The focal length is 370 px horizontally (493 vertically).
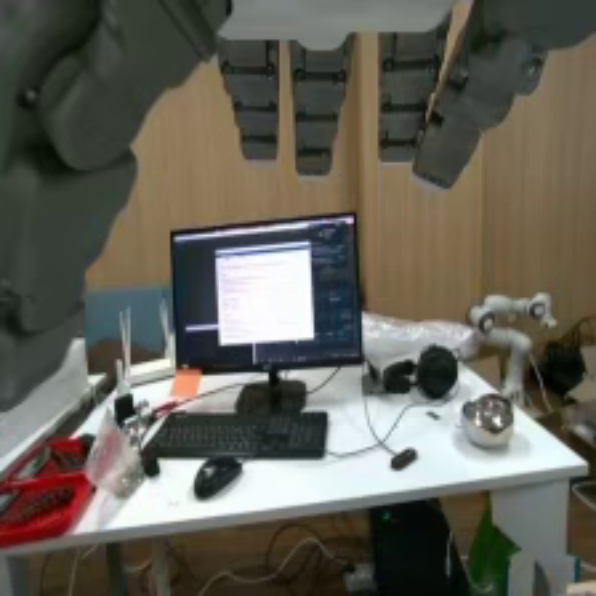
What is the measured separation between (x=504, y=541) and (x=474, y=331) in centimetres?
50.3

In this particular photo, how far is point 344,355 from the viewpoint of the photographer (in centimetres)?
103.9

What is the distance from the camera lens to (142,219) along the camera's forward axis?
2.815 metres

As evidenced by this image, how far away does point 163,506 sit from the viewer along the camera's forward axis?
28.55 inches

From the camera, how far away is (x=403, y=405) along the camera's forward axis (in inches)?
39.65

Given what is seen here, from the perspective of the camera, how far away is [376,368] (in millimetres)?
1146

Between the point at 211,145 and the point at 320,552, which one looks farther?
the point at 211,145

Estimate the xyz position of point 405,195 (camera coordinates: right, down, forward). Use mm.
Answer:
(737, -541, 2585)

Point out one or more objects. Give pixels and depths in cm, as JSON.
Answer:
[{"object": "monitor", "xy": [270, 296], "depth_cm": 106.0}]

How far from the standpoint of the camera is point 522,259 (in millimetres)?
2949

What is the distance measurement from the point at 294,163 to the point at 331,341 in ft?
6.292

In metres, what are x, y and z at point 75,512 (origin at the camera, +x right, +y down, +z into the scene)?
(-0.439, 0.315, 0.701)

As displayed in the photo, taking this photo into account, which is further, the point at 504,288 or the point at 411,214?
the point at 504,288

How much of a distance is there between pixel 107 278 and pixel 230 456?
97.17 inches

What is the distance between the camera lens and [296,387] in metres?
1.127

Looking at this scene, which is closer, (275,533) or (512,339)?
(275,533)

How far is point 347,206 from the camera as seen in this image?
2793mm

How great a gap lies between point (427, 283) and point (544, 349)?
1.215 meters
